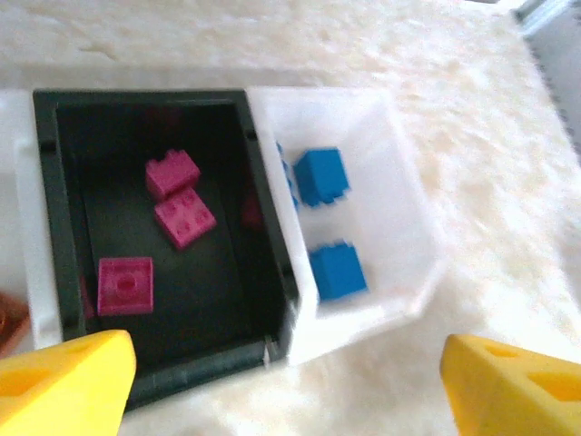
- If the gripper is at the image centre, which way, right or left, must it move in the image to reach the pink brick at (184,217)?
A. right
B. left
- B
- Would the pink lego at (125,277) be cut away before the middle if you cropped the photo bit by bit from its left side?
A. no
B. yes
- B
- A hand reaching in from which edge of the photo is more likely to knock the pink brick at (184,217), left or right?
A. left
B. right
- A
- After turning this image 90 degrees to the left, is the pink lego at (125,277) in the top or bottom half?
A. bottom
B. top
- A
